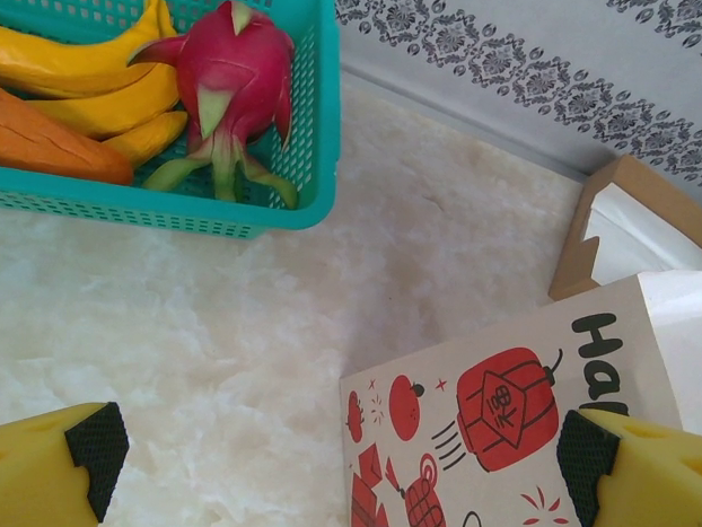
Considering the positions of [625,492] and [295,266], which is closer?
[625,492]

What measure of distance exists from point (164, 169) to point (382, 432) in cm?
23.5

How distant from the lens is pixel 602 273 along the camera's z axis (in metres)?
0.498

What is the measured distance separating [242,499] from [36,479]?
0.925 ft

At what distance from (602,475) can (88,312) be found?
343mm

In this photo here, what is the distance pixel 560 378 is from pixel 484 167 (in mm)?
403

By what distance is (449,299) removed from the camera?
0.442 metres

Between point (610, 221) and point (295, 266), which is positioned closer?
point (295, 266)

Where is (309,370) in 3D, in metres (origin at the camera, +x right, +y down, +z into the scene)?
(-0.034, 0.089, 0.367)

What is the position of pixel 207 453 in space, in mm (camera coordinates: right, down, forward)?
(-105, 138, 317)

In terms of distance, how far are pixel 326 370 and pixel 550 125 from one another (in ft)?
1.396

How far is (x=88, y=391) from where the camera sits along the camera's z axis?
305mm

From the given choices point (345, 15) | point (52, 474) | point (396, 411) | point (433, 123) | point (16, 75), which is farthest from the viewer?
point (433, 123)

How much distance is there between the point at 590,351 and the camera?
0.516 ft

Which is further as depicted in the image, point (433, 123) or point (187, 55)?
point (433, 123)

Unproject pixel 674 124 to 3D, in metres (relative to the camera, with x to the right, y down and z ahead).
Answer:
(0.385, -0.165, 0.534)

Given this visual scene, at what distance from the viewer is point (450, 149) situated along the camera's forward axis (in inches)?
20.62

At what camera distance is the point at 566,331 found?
0.168m

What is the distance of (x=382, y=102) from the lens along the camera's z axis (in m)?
0.513

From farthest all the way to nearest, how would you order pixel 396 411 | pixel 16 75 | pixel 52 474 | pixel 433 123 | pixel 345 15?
pixel 433 123
pixel 345 15
pixel 16 75
pixel 396 411
pixel 52 474

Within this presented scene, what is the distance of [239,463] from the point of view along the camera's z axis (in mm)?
322

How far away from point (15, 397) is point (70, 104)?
220mm

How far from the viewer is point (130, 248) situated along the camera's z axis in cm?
35.2
